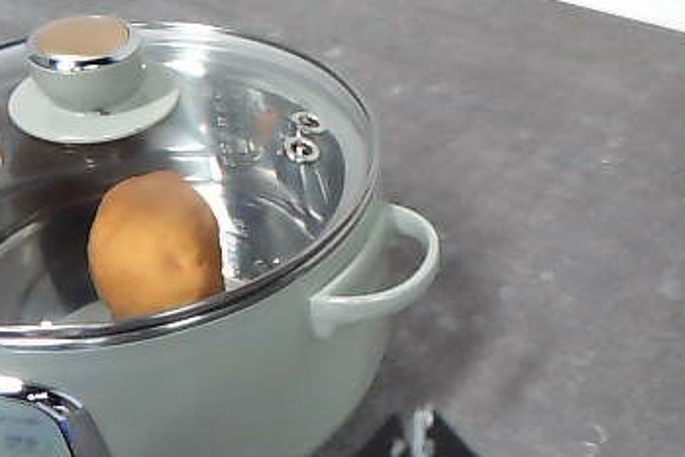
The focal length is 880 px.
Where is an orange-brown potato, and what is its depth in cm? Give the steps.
Pixel: (156, 230)
Edges: (89, 258), (217, 226)
Apparent size = √((217 - 89)² + (258 - 226)²) = 132 px
Physical size ≈ 6.0 cm
Distance from the camera = focal length · physical size / apparent size = 880 · 6.0 / 132 = 40.0 cm
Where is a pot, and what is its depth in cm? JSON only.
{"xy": [69, 414], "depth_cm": 33.2}
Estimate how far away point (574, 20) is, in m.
0.82
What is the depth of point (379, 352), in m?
0.43
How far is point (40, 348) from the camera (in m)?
0.32
